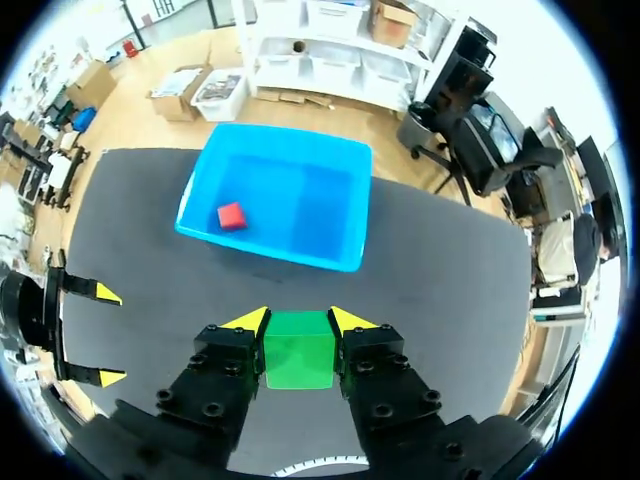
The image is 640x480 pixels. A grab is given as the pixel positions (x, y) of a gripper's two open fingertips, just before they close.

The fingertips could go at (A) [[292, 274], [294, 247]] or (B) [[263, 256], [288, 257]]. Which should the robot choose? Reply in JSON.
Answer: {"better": "A", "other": "too_narrow"}

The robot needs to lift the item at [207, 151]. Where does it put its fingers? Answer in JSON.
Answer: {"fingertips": [[255, 265], [261, 241]]}

